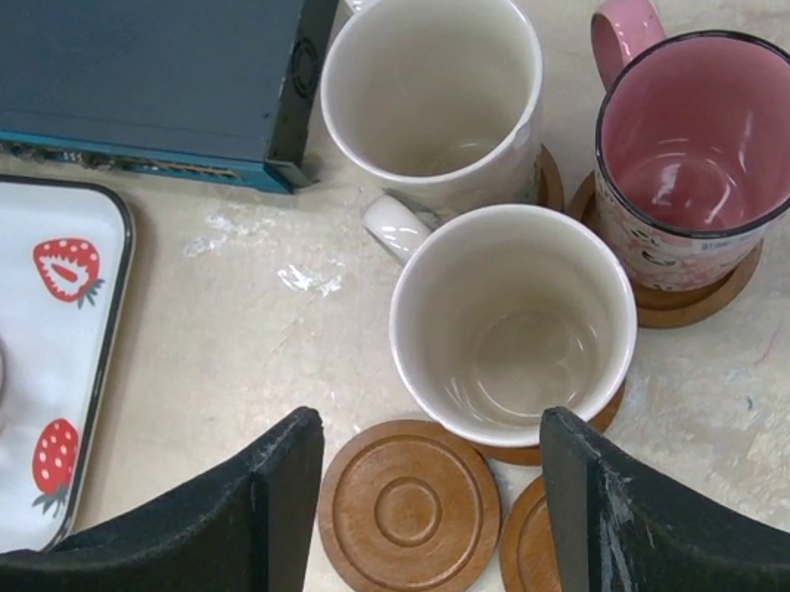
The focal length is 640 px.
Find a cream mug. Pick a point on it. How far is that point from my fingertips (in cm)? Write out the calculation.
Where the fingertips would meet: at (431, 417), depth ≈ 15.0 cm
Cream mug: at (515, 318), depth ≈ 37.5 cm
Forward = object depth - fingertip depth = 37.5 - 15.0 = 22.5 cm
Right of the fingertips ≈ 4.7 cm
Down from the fingertips ≈ -3.5 cm
Distance = sqrt(forward^2 + right^2 + down^2) = sqrt(22.5^2 + 4.7^2 + (-3.5)^2) = 23.3 cm
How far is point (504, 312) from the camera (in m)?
0.366
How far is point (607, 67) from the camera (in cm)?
30.9
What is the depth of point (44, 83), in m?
0.432
